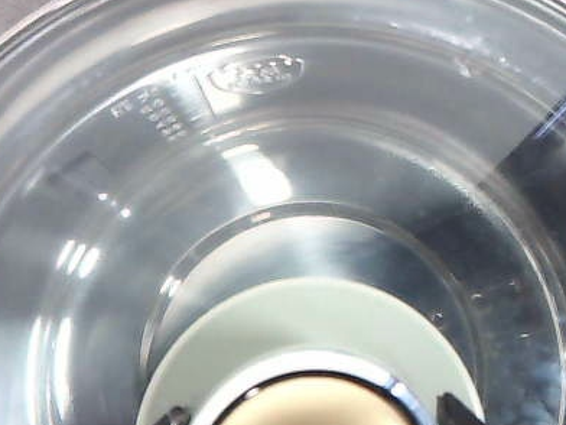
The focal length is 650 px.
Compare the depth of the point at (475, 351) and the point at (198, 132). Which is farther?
The point at (475, 351), by depth.
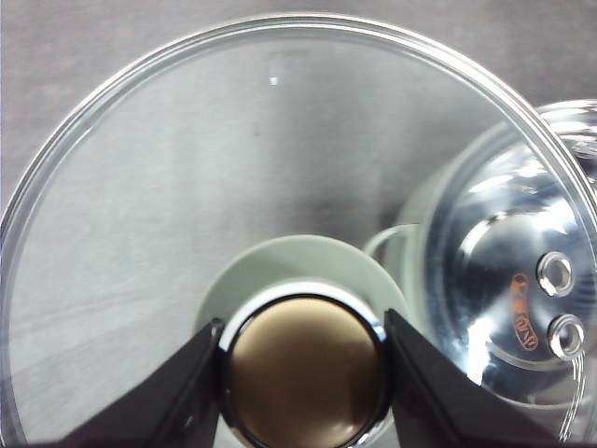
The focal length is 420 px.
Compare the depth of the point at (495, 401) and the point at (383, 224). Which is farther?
The point at (383, 224), by depth.
